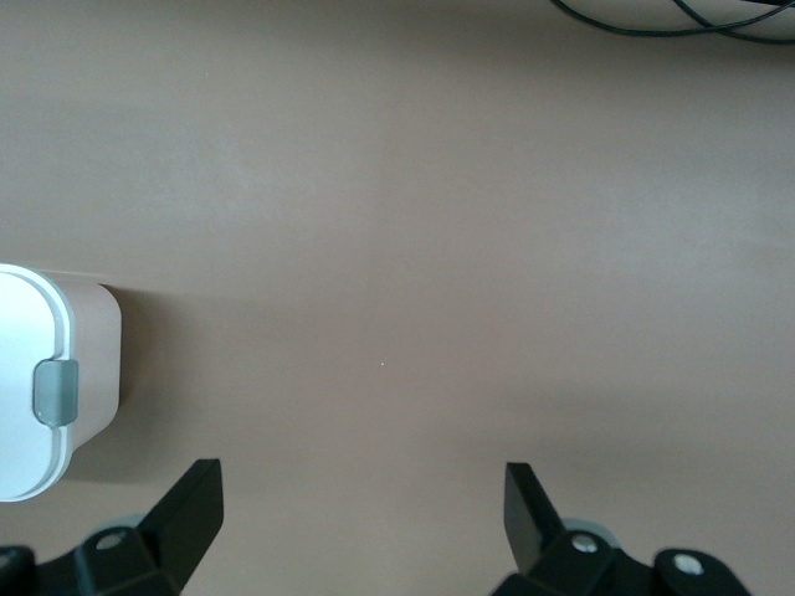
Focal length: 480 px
Sideways adjustment for the lid in inches?
Estimate: 13.2 inches to the left.
Approach-axis distance from fingertips to the lid, please. (Unit: inches)
Something like 11.6 inches.
